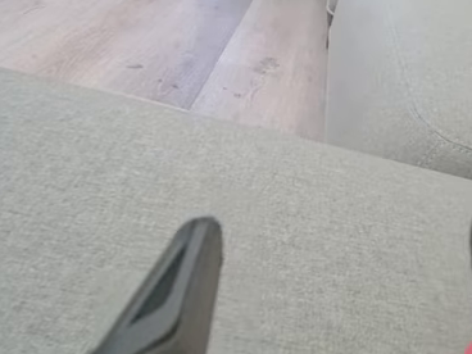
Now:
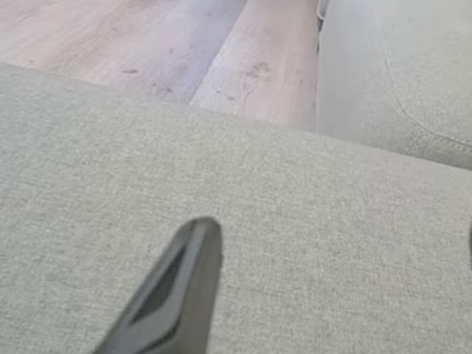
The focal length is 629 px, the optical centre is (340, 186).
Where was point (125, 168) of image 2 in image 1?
[121, 192]
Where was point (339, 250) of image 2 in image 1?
[359, 289]
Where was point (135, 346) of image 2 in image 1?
on the gripper
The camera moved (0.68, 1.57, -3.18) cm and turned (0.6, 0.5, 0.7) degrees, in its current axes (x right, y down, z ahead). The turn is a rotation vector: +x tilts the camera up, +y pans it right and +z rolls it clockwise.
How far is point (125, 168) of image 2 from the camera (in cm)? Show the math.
In image 1: (121, 192)
Lens distortion: small
Without the rotation = (121, 192) rotated by (-0.6, -0.5, -0.7) degrees = (115, 201)
Parallax in y = 201 − 168 = 33 px
Pixels from centre = 201 − 186 = 15 px
Depth = (focal length × move down − pixels from centre × move ahead) / parallax = (629 × 1.57 − 15 × (-3.18)) / 33 = (987.53 − (-47.7)) / 33 = 1035.23 / 33 = 31.4 cm
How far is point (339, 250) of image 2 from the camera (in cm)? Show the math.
In image 1: (359, 289)
Lens distortion: small
Without the rotation = (359, 289) rotated by (-0.6, -0.5, -0.7) degrees = (355, 296)
Parallax in y = 296 − 250 = 46 px
Pixels from centre = 296 − 186 = 110 px
Depth = (focal length × move down − pixels from centre × move ahead) / parallax = (629 × 1.57 − 110 × (-3.18)) / 46 = (987.53 − (-349.8)) / 46 = 1337.33 / 46 = 29.1 cm
